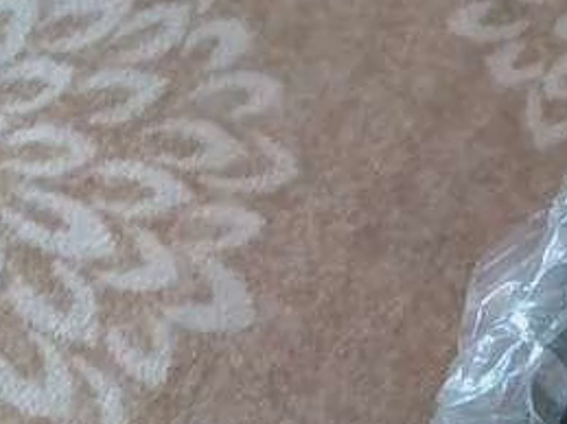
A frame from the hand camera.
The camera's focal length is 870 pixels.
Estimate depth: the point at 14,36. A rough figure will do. Roughly 59 centimeters from the viewpoint.
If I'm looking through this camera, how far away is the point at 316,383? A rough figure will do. 48 centimeters.
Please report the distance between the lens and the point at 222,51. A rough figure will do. It's 59 centimeters away.
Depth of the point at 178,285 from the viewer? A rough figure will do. The camera is 51 centimeters from the point at 178,285.
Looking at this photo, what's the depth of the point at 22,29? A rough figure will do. About 59 centimeters.
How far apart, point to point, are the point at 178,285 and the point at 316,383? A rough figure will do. Close to 10 centimeters.
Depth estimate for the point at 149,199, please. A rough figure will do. Somewhere near 54 centimeters.
